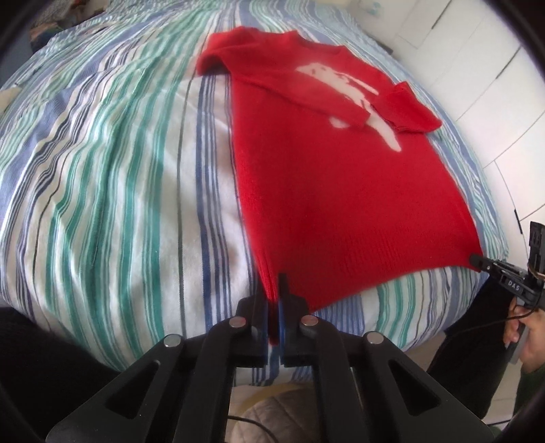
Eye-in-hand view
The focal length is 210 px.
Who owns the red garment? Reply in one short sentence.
The photo doesn't show who owns the red garment, so I can't tell.
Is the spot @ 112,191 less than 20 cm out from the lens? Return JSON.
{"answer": true}
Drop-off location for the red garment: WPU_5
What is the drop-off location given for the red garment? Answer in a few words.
WPU_5
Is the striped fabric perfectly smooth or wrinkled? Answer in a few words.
It is wrinkled.
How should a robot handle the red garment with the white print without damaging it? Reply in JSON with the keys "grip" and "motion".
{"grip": "pinch the fabric gently near an edge", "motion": "move slowly and avoid stretching the cloth"}
